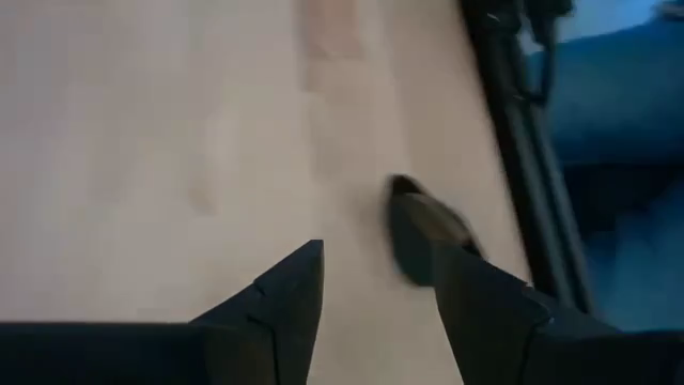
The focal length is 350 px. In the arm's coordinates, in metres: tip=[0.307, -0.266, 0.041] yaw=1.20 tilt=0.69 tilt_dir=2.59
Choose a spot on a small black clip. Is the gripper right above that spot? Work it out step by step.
Small black clip: pixel (421, 231)
Going straight down, the gripper lands at: (353, 272)
Offset right in the image ≈ 0.024 m
Offset up in the image ≈ 0.015 m
Image right, in the arm's axes = (cos(yaw), sin(yaw)) = (cos(1.20), sin(1.20)) = (0.362, 0.932)
Image up, in the arm's axes = (-sin(yaw), cos(yaw)) = (-0.932, 0.362)
Move = offset right * image right + offset up * image up = 0.024 * (0.362, 0.932) + 0.015 * (-0.932, 0.362) = (-0.005, 0.028) m
Target = tip + move = (0.307, -0.266) + (-0.005, 0.028) = (0.302, -0.238) m
Length of the move = sqrt((-0.005)^2 + 0.028^2) = 0.028 m
Lined up (within 0.02 m)? 0.028 >= 0.02, so no
